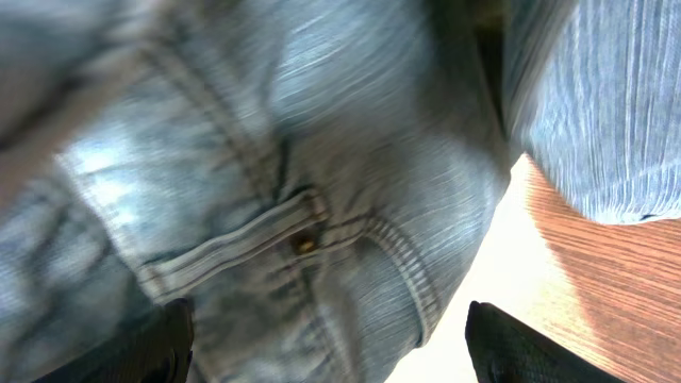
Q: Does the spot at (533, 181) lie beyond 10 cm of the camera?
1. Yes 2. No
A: 1. Yes
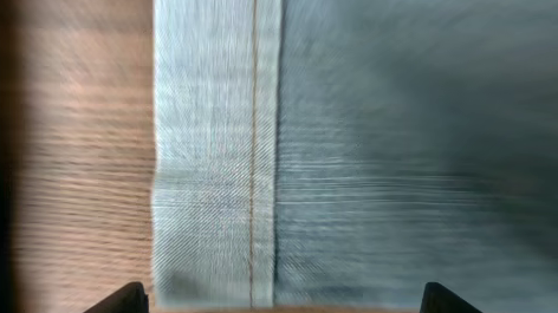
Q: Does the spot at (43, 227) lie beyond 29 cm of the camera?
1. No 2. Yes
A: 1. No
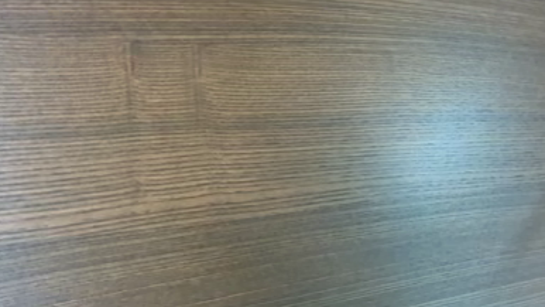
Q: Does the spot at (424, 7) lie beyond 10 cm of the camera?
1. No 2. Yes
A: 2. Yes
